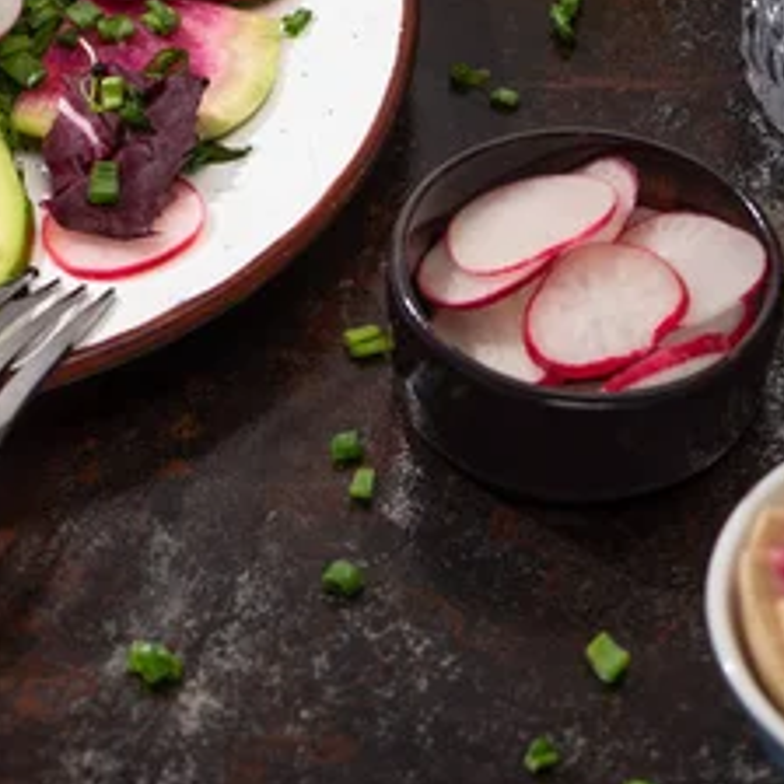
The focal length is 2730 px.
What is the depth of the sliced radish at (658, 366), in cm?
200.0
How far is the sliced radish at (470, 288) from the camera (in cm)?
203.7
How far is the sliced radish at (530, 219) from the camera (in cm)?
205.9
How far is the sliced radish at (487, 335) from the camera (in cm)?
204.3
